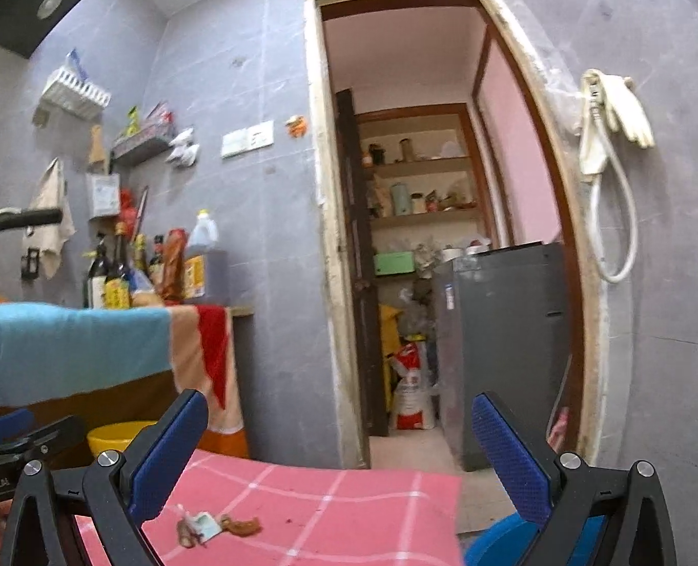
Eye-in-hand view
does point <384, 211> sit further than 9 feet away from the lens -> no
Do you think point <533, 176> or point <448, 163> is closer to the camera? -> point <533, 176>
I'm trying to figure out if point <150, 187> or point <562, 96> is closer to the camera. Which? -> point <562, 96>
Relative to point <288, 515>, how far back does point <382, 181> sit, in feet? Leave out the unit. -> 6.1
